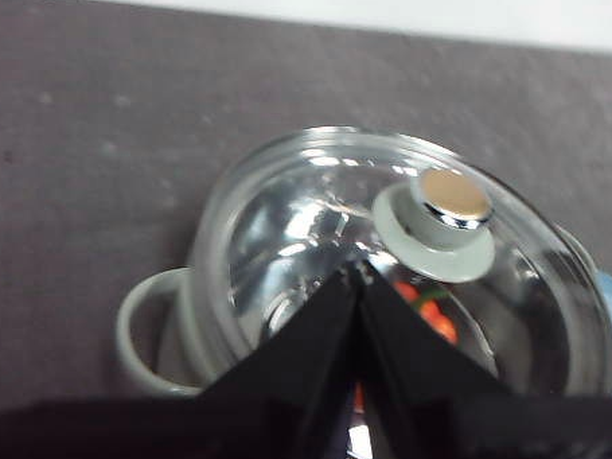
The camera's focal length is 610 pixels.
Q: is the lid at [323, 197] on the gripper's right side
A: Yes
B: No
A: B
Q: Along the approach axis only, how far from the fingertips to the lid at [323, 197]?
A: 3 in
B: 10 in
C: 5 in
D: 18 in
A: B
